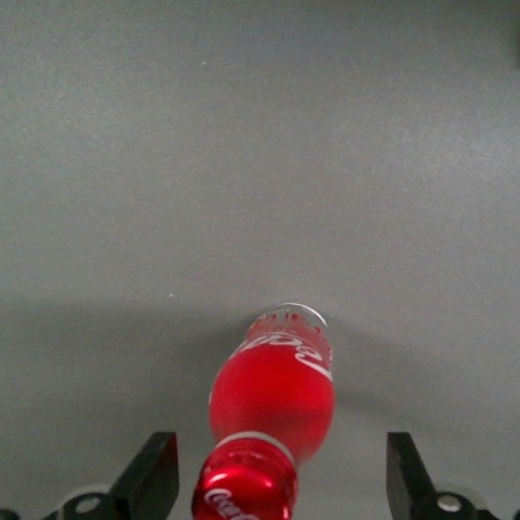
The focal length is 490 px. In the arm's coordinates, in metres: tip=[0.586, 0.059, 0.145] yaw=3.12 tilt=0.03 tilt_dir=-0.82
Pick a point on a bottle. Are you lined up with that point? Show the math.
Bottle: pixel (270, 403)
Going straight down, the gripper lands at: (275, 450)
Offset right in the image ≈ -0.002 m
Offset up in the image ≈ 0.012 m
Image right, in the arm's axes = (cos(yaw), sin(yaw)) = (cos(3.12), sin(3.12)) = (-1.000, 0.022)
Image up, in the arm's axes = (-sin(yaw), cos(yaw)) = (-0.022, -1.000)
Move = offset right · image right + offset up · image up = -0.002 · (-1.000, 0.022) + 0.012 · (-0.022, -1.000) = (0.002, -0.012) m
Goal = tip + move = (0.586, 0.059) + (0.002, -0.012) = (0.588, 0.047) m
Length of the move = √(0.002² + (-0.012)²) = 0.012 m
Lined up (within 0.02 m)? 0.012 < 0.02, so yes
